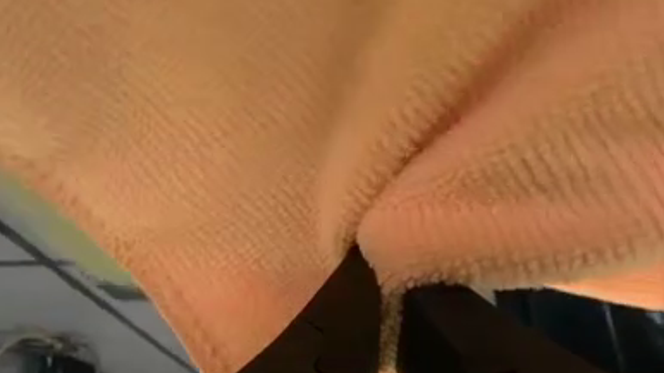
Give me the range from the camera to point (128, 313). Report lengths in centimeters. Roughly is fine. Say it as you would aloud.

Three hundred seventeen centimetres

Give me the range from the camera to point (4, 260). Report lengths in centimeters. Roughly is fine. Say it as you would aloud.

Two hundred fifty-two centimetres

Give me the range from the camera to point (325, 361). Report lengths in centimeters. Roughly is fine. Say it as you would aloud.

Six centimetres

